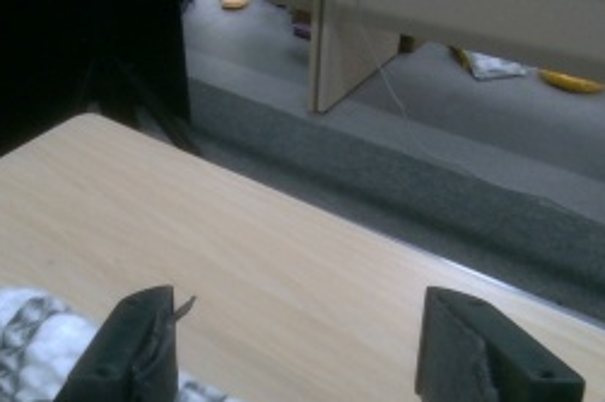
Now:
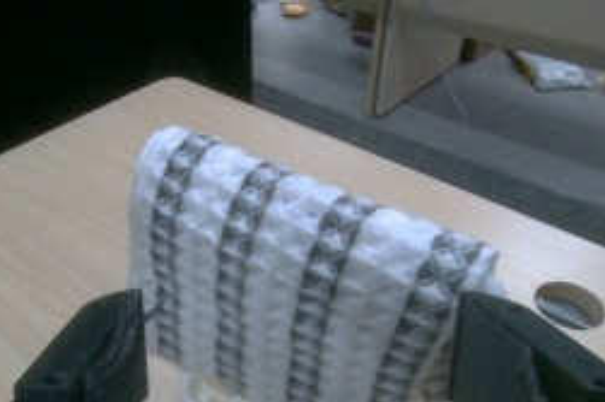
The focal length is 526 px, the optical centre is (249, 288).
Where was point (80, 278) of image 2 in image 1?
out of view
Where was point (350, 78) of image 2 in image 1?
[292, 73]
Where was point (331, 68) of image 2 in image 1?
[272, 64]
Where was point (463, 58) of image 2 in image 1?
[403, 49]
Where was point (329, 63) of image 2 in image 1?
[269, 58]
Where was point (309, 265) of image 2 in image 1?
out of view
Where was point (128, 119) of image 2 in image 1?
[39, 165]
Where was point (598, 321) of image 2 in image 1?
hidden
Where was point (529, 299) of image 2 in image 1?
hidden
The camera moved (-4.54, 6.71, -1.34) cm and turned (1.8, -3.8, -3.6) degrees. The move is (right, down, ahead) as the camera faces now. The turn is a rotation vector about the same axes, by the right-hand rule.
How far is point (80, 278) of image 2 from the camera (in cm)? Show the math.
Match in image 1: out of view, so can't triangulate
Estimated depth ≈ 43.5 cm
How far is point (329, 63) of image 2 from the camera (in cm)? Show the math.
Match in image 1: (269, 58)
Lens distortion: small
Corrected for the turn = (269, 58) rotated by (-1.8, 3.8, 3.6) degrees = (317, 79)
Shift in y = 79 − 63 = 16 px
Pixels from centre = 79 − 288 = -209 px
Depth = (focal length × move down − pixels from centre × move ahead) / shift = (526 × 6.71 − (-209) × (-1.34)) / 16 = (3529.46 − 280.06) / 16 = 3249.4 / 16 = 203.1 cm
